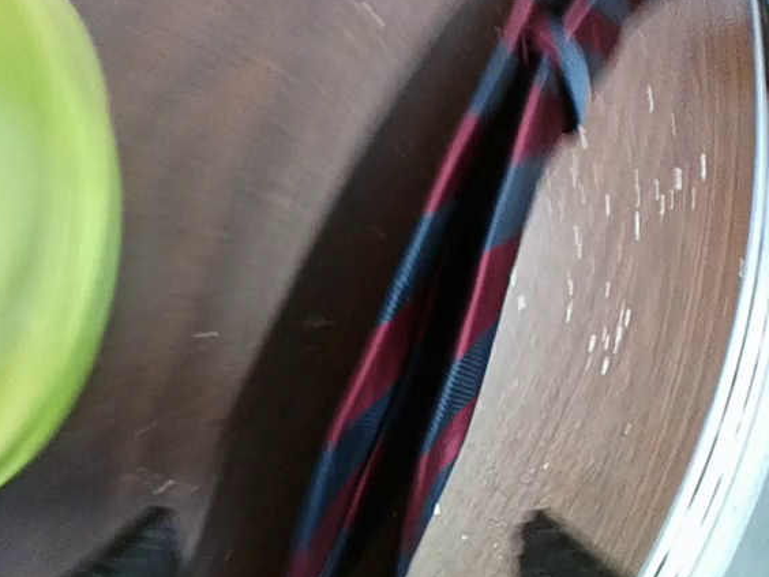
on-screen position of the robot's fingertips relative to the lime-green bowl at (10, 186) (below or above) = below
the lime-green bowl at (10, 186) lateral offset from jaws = 0.09 meters to the left
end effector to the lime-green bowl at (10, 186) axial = 0.03 meters
